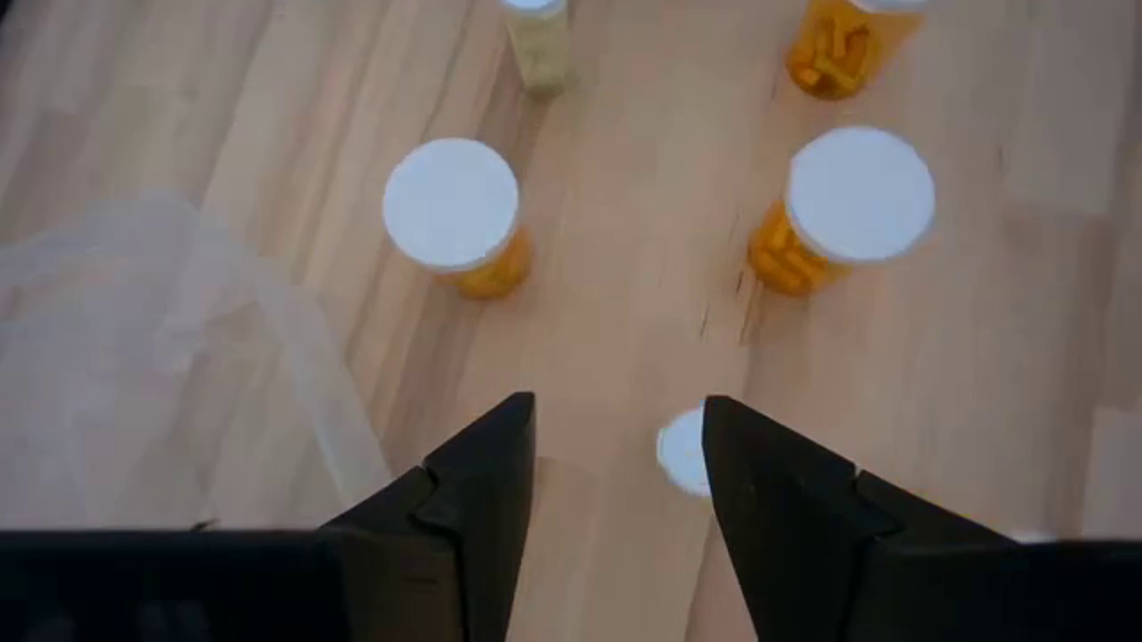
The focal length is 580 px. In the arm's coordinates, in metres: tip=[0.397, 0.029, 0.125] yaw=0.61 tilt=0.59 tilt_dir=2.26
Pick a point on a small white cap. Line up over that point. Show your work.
Small white cap: at (680, 452)
Spot straight below the gripper: (618, 449)
Gap right in the picture ≈ 0.019 m
Gap up in the picture ≈ -0.002 m
Picture right, in the arm's axes = (cos(yaw), sin(yaw)) = (cos(0.61), sin(0.61)) = (0.820, 0.573)
Picture up, in the arm's axes = (-sin(yaw), cos(yaw)) = (-0.573, 0.820)
Move = gap right * picture right + gap up * picture up = 0.019 * (0.820, 0.573) + (-0.002) * (-0.573, 0.820) = (0.017, 0.009) m
New position = tip + move = (0.397, 0.029) + (0.017, 0.009) = (0.414, 0.038) m
Length of the move = sqrt(0.017^2 + 0.009^2) = 0.019 m
Lined up before moving (within 0.02 m)? 0.019 < 0.02, so yes
